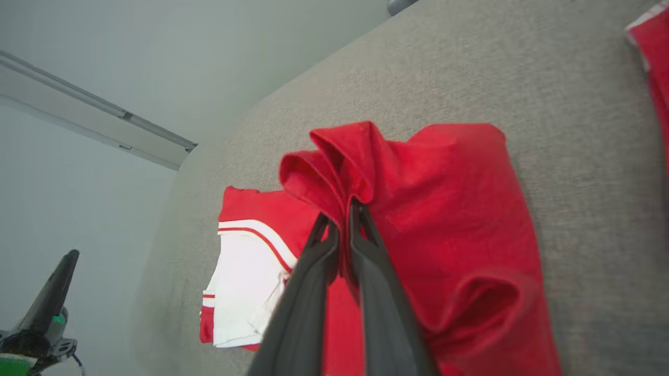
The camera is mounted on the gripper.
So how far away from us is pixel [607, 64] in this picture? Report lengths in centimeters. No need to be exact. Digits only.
13
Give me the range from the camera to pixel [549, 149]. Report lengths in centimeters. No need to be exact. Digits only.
14
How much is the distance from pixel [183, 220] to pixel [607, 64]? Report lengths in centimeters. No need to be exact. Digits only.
55
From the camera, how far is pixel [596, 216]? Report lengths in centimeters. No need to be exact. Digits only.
12
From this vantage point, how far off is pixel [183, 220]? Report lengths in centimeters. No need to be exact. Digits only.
45
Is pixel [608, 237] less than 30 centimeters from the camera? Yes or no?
yes
